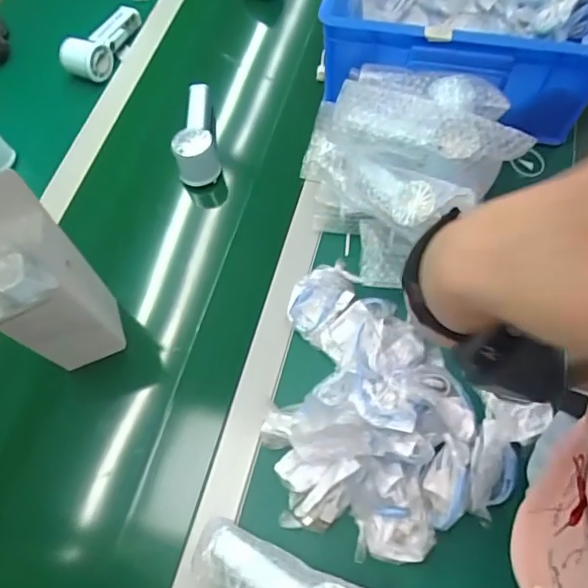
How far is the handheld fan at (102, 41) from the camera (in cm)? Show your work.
Endpoints: (123, 5), (80, 78)
Real size ≈ 13.1 cm
Apparent size = sqrt((123 - 80)^2 + (78 - 5)^2) = 85 px
Focal length ≈ 520 px
Distance = focal length * real size / apparent size = 520 * 13.1 / 85 = 80.1 cm
